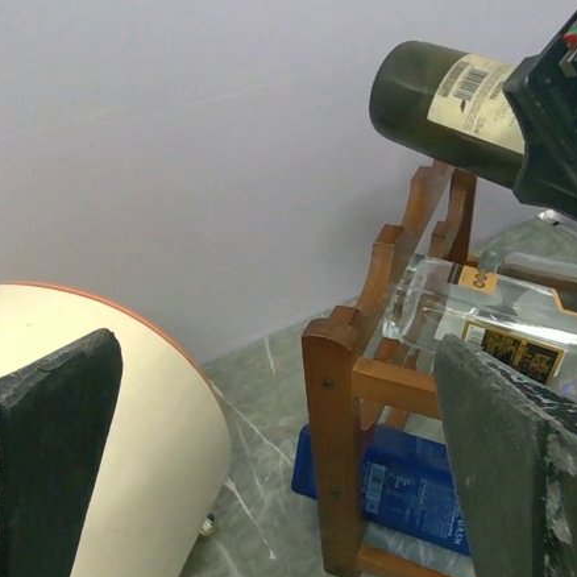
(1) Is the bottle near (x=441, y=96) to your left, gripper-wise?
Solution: No.
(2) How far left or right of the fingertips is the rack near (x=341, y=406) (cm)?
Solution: Just about 3.0cm right.
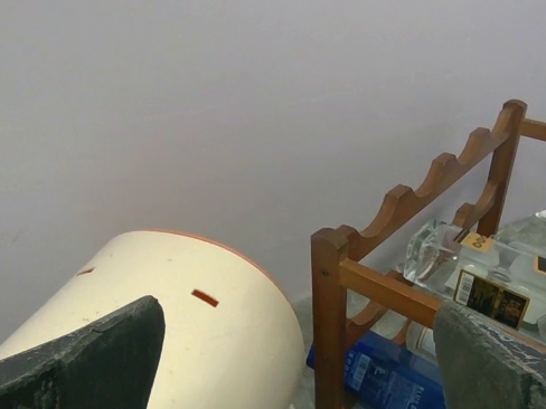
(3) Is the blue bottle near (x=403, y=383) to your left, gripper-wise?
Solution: No.
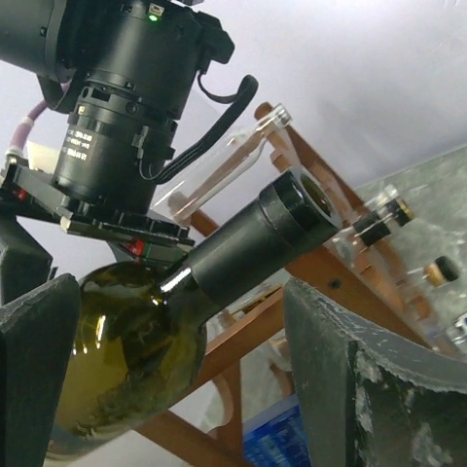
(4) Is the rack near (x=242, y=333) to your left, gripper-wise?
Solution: No.
